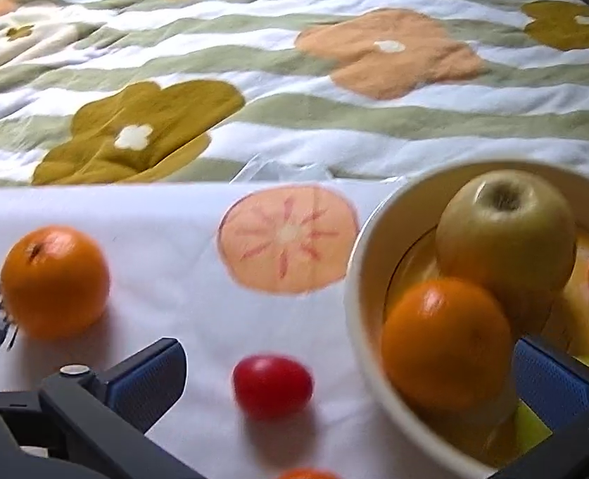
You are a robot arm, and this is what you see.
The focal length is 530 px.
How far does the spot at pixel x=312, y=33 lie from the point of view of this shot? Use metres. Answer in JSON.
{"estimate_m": 0.816}
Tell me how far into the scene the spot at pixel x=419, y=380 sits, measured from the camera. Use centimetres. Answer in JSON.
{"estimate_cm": 19.9}
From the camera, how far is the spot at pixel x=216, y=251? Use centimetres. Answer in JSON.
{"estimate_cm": 29.8}
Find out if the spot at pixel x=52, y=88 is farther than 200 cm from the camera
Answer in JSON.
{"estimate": false}
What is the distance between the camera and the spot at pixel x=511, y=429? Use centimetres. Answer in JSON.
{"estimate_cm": 20.5}
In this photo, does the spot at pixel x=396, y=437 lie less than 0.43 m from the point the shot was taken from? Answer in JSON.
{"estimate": true}
